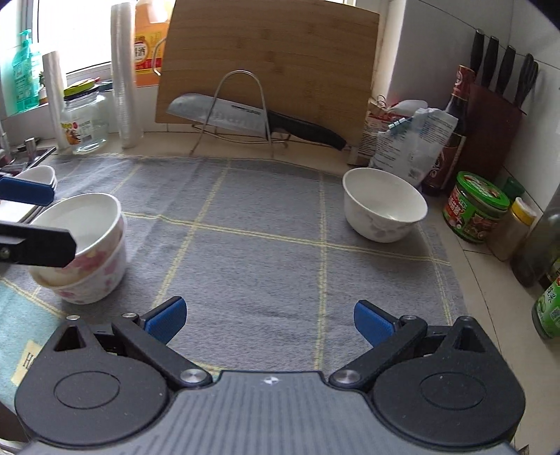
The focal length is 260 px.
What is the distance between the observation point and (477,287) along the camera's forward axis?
0.257 meters

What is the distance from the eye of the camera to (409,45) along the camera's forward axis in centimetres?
32.3

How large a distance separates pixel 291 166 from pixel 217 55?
0.740 feet

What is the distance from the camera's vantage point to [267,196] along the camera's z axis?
343mm

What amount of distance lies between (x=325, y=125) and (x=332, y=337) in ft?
1.026

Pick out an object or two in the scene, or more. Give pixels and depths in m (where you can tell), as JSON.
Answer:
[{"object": "grey checked towel", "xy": [263, 228], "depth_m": 0.299}, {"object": "wire rack", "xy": [245, 116]}, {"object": "glass jar", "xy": [84, 123]}, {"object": "bamboo cutting board", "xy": [273, 60], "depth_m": 0.337}, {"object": "single white bowl", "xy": [383, 205], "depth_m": 0.329}, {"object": "knife block", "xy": [497, 116]}]

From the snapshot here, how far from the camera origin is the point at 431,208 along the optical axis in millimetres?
373

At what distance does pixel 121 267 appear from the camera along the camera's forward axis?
0.210 meters

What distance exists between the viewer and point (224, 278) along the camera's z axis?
9.56 inches

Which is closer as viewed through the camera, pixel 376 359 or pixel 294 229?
pixel 376 359

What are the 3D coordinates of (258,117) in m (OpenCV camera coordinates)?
(-0.019, -0.186, 0.369)

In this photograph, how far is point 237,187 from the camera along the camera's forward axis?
35.4cm

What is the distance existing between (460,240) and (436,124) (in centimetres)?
18.4

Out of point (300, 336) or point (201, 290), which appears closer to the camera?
point (300, 336)

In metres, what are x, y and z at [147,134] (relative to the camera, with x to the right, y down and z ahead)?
(-0.267, -0.228, 0.487)

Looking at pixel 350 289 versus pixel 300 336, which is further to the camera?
pixel 350 289

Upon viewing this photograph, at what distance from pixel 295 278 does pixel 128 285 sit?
0.539 ft

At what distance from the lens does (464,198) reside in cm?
30.3
